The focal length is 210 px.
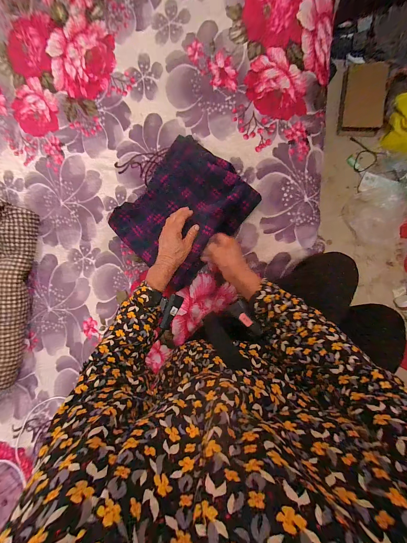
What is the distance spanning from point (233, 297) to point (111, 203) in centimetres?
37.7

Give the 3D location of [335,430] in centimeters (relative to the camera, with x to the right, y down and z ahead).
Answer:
(12.4, 14.9, 20.0)

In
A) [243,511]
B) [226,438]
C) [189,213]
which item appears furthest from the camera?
[189,213]

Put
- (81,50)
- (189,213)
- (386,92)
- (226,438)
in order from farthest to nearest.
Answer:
(386,92) → (81,50) → (189,213) → (226,438)

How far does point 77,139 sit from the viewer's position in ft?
1.78

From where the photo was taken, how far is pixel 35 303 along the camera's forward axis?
561 mm

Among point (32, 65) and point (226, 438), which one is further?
point (32, 65)

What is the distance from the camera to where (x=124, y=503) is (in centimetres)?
13.3

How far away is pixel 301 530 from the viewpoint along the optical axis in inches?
4.77

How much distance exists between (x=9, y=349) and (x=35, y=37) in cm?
78.9

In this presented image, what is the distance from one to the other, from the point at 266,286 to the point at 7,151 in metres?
0.75

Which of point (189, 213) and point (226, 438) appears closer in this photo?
point (226, 438)

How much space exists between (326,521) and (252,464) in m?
0.05

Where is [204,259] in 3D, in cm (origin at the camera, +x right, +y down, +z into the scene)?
(0.3, -2.7, 50.2)

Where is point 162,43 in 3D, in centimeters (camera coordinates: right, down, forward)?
(-9.5, -52.5, 49.2)

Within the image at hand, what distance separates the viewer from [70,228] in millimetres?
553

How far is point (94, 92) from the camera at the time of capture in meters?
0.53

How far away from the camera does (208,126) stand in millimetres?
493

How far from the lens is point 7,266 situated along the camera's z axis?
51.4 centimetres

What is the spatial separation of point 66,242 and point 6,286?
16.8cm

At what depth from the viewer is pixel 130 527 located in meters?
0.13

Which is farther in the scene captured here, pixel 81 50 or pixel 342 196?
pixel 342 196
